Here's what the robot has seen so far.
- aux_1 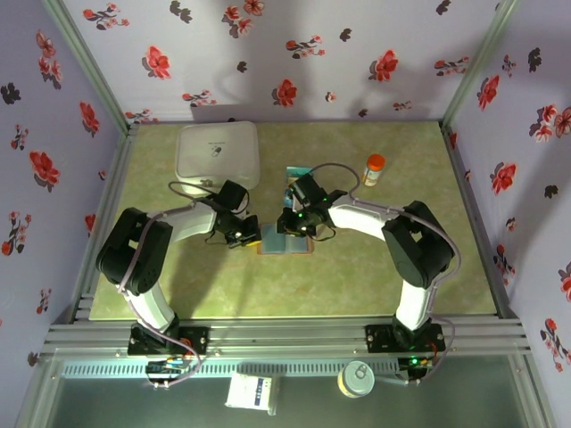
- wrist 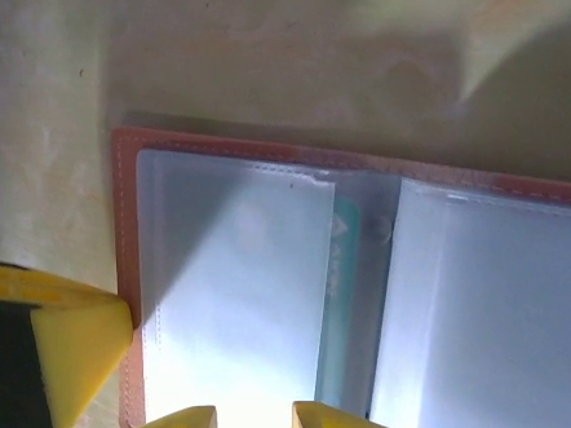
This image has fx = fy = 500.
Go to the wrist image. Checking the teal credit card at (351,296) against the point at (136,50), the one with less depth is the teal credit card at (351,296).
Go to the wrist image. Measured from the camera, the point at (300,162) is 0.12 meters away.
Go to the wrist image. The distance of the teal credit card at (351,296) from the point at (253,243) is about 0.03 meters.
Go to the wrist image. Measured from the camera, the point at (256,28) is 0.12 meters away.
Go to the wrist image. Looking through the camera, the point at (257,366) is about 0.13 meters away.
